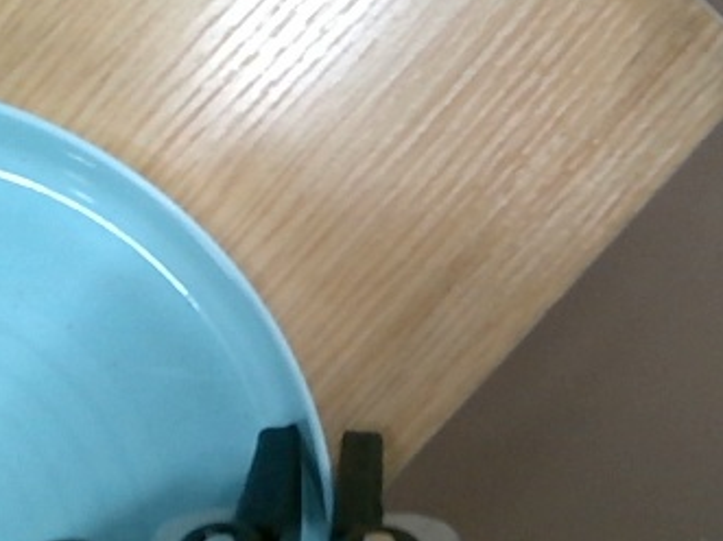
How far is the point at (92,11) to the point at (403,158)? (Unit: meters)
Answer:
Best guess: 0.067 meters.
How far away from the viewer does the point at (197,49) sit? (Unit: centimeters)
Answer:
I'd estimate 16.3 centimeters.
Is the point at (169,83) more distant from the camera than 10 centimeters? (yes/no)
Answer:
Yes
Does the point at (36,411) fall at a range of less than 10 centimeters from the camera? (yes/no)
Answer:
No
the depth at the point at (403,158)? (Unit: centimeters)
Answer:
Estimated at 16.5 centimeters.
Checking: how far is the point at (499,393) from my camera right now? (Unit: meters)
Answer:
Approximately 0.332 meters.
